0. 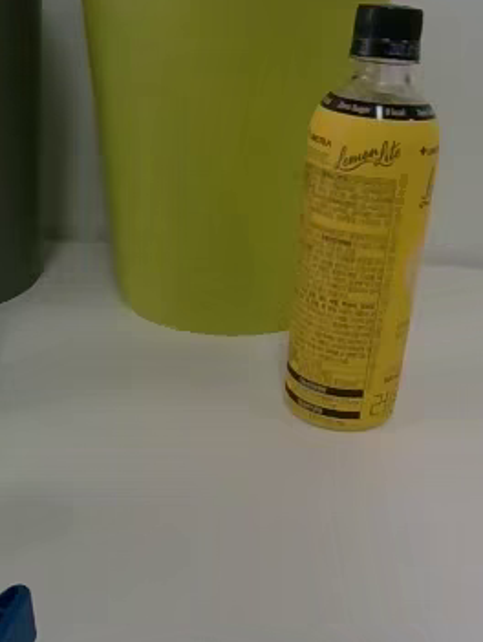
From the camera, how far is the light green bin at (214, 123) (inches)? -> 16.7 inches
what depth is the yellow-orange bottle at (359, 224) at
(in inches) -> 13.2 inches
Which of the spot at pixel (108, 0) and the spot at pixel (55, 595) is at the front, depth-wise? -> the spot at pixel (55, 595)
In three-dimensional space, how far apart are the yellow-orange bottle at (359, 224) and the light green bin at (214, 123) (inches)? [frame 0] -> 5.2 inches
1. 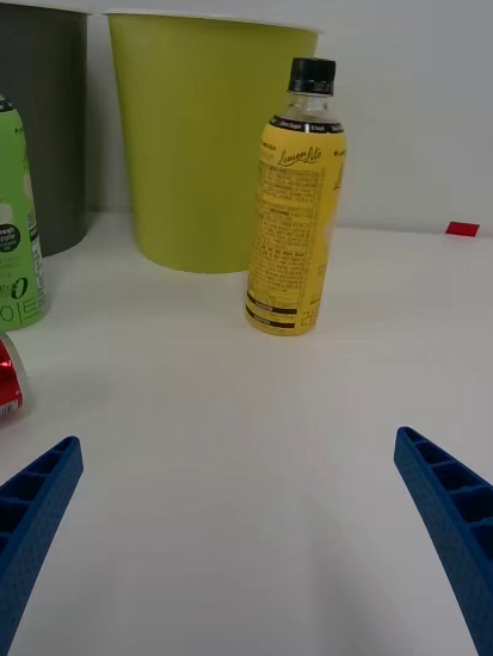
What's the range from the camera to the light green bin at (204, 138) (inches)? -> 15.8 inches
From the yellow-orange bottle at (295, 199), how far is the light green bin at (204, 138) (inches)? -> 5.1 inches
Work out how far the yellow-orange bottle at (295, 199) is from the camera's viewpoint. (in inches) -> 12.9 inches
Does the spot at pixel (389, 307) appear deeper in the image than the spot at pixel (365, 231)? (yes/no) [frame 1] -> no
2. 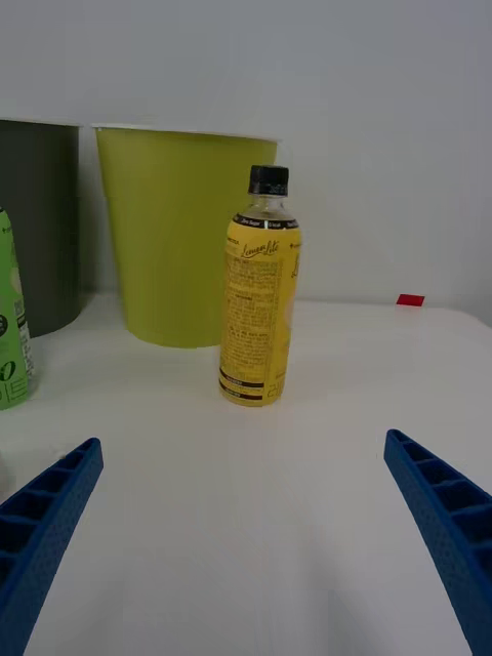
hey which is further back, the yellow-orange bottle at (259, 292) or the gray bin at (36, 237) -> the gray bin
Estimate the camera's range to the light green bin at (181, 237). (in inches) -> 15.9 inches
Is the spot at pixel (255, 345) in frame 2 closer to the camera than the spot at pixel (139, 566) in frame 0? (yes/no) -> no
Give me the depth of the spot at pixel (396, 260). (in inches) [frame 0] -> 13.5 inches
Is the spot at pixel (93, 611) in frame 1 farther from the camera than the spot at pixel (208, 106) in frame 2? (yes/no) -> no
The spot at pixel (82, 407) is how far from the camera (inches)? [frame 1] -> 11.9 inches
